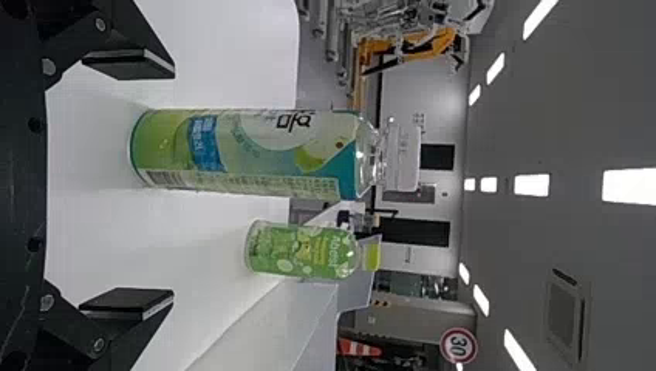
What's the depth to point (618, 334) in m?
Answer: Approximately 2.68 m.
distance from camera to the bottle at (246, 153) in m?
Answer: Approximately 0.20 m.
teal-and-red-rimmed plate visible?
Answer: No.
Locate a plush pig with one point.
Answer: I can't tell, because I don't see any plush pig.
